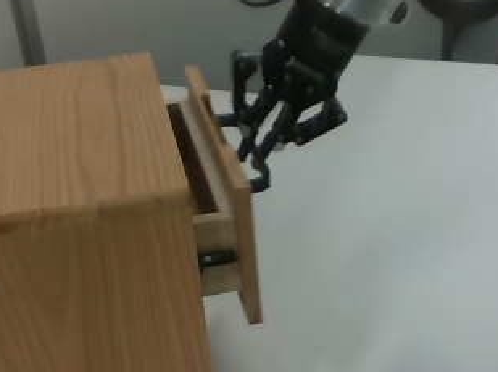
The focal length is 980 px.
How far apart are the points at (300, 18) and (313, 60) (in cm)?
4.0
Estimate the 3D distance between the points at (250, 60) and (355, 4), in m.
0.117
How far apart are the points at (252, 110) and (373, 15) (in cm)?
15.2
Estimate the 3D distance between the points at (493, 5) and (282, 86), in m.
0.234
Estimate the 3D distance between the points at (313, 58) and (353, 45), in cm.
4.1
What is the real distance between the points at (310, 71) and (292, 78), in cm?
2.0
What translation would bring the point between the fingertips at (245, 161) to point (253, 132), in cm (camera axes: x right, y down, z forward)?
0.9, -2.4, -2.9
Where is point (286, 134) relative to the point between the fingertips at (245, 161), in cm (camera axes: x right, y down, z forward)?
4.1, -2.3, -2.5
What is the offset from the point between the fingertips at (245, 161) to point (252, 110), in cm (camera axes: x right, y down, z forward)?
0.7, -4.6, -3.4
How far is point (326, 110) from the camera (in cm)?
98.3
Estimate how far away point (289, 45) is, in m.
0.922
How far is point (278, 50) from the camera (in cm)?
93.6
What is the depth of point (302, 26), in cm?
91.2
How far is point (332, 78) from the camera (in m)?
0.960
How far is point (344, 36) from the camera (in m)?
0.909
